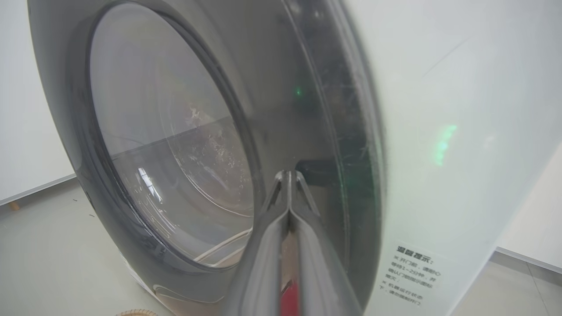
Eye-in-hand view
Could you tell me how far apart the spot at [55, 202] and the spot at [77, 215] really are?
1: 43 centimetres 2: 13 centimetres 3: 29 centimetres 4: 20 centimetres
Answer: 2
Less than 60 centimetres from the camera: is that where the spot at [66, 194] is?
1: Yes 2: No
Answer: 2
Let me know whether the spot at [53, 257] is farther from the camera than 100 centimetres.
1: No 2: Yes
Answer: 1
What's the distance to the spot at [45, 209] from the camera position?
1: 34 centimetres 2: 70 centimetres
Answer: 2
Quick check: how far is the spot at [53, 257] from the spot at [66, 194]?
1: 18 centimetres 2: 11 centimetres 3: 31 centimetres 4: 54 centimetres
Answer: 3
